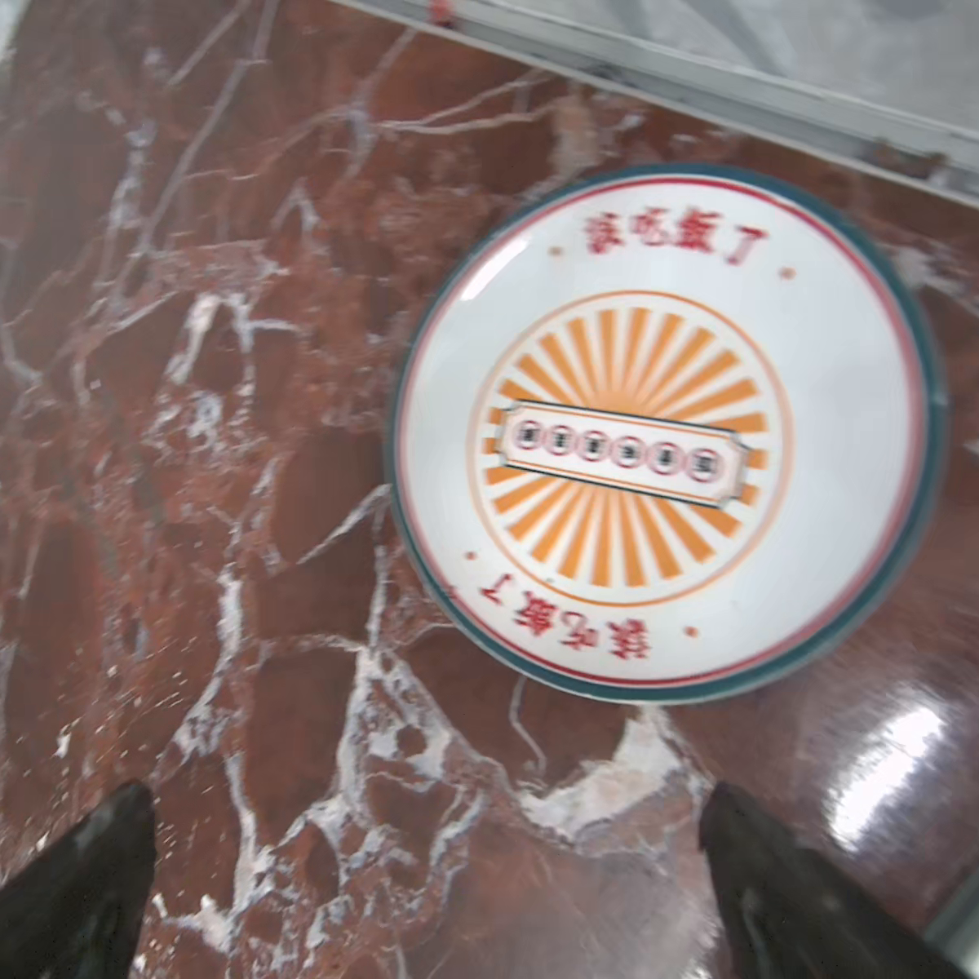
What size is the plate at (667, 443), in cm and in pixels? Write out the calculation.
Physical size: about 17.9 cm
Opposite edges: (667, 167), (667, 701)
Size in the image = 701 - 167 = 534 px
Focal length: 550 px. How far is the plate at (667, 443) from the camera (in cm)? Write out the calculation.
Depth = focal length * physical size / size in the image = 550 * 17.9 / 534 = 18.4 cm
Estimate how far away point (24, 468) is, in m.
0.354
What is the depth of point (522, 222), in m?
0.225
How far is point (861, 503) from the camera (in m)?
0.172
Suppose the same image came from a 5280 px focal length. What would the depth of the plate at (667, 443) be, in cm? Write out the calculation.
Depth = focal length * physical size / size in the image = 5280 * 17.9 / 534 = 177.0 cm
